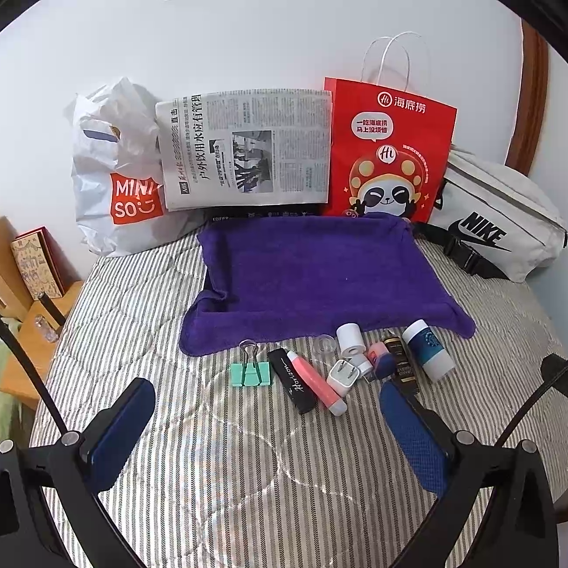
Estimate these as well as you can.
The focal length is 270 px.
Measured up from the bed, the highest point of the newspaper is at 24 cm.
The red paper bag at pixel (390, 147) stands 26 cm high.
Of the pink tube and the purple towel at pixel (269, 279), the pink tube is less tall.
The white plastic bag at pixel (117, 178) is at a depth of 33 cm.
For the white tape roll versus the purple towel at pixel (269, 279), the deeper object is the purple towel.
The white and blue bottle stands 4 cm high.
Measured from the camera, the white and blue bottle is 27 cm away.
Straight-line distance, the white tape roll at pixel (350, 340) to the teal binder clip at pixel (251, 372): 12 cm.
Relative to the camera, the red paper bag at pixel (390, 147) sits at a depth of 36 cm.
